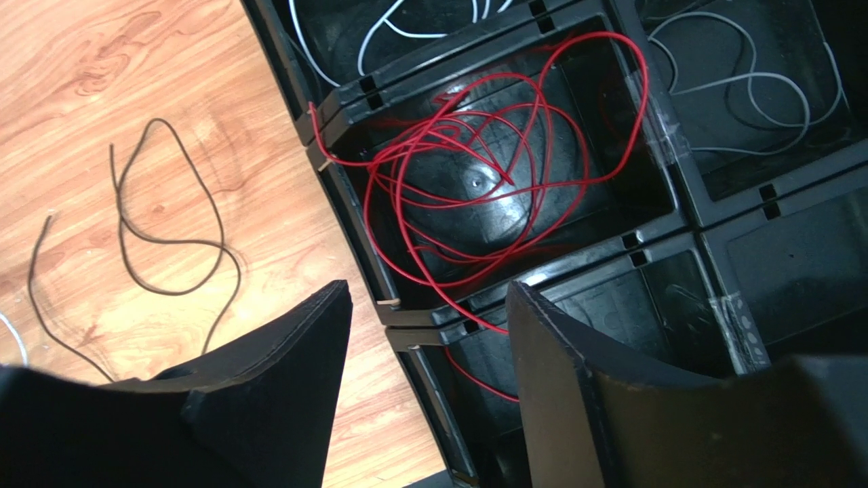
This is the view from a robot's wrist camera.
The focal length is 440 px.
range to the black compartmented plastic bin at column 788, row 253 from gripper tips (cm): 27.3
